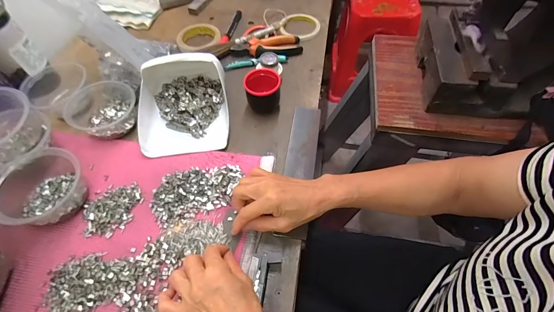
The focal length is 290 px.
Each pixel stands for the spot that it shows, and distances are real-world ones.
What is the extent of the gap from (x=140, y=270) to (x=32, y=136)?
0.949 feet

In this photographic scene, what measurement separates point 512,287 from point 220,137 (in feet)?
1.388

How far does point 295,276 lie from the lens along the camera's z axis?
0.386m

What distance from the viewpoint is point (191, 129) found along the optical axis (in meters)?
0.503

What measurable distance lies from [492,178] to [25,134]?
676 millimetres

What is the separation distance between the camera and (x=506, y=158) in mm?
350

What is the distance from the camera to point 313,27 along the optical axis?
26.74 inches

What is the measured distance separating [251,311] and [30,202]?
1.233 ft

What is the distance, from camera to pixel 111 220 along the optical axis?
41.5 cm

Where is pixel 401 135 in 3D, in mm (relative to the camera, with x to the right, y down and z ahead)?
(251, -42, 577)

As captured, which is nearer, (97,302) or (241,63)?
(97,302)

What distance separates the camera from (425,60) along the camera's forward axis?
0.596 meters

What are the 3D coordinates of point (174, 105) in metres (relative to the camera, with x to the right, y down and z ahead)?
(-0.188, -0.092, 0.525)

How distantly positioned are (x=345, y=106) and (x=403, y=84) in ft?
1.033

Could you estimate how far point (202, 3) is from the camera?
727 mm

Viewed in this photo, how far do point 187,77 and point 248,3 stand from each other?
32.1 centimetres

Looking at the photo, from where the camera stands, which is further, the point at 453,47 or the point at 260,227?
the point at 453,47

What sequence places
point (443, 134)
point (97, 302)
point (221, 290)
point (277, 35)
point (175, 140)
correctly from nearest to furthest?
point (221, 290), point (97, 302), point (175, 140), point (443, 134), point (277, 35)

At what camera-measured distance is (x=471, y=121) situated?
558mm

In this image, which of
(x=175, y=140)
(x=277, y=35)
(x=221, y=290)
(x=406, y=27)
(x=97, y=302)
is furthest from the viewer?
(x=406, y=27)

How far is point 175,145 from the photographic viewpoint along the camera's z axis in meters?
0.494

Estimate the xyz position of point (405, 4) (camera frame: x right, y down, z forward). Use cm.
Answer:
(52.5, -61.9, 116.8)

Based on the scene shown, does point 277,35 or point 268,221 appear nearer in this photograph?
point 268,221
